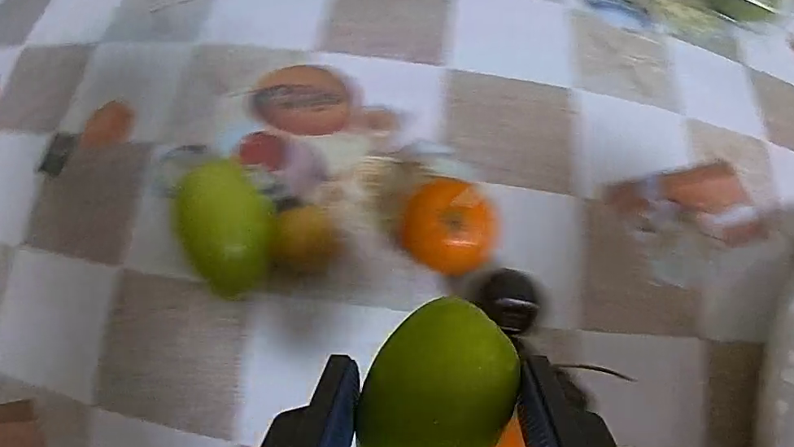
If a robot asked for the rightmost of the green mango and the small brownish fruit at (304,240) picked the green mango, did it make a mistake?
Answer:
No.
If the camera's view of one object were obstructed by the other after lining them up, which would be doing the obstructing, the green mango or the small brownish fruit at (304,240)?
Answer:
The green mango.
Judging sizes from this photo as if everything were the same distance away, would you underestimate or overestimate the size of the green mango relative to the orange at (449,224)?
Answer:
Overestimate.
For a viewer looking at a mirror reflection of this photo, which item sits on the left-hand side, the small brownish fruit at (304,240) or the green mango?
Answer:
The green mango.
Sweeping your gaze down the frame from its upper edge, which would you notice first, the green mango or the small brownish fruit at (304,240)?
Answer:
The small brownish fruit.
